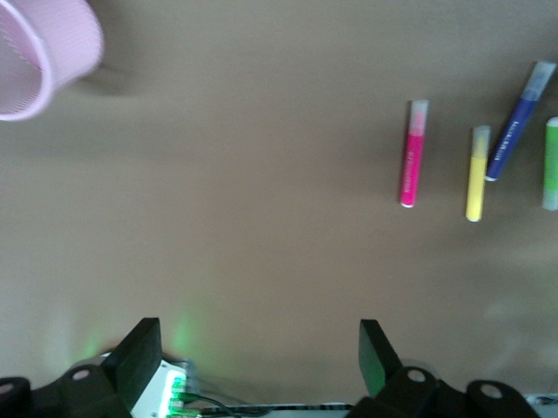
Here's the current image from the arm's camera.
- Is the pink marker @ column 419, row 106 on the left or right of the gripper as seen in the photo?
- right
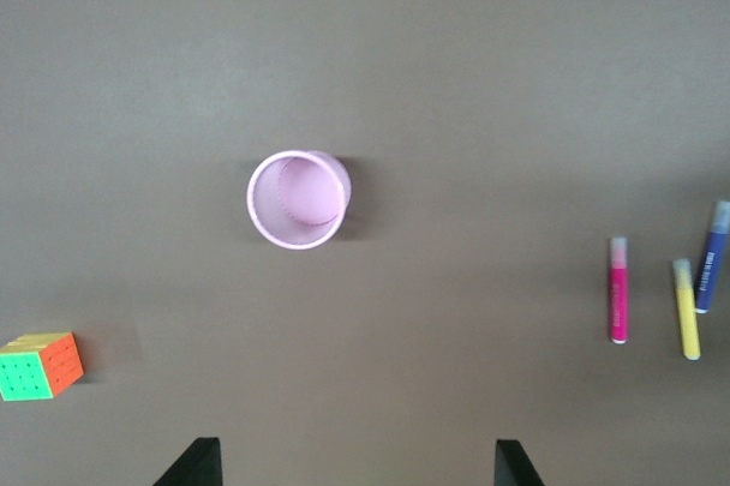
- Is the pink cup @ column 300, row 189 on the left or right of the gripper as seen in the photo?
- left
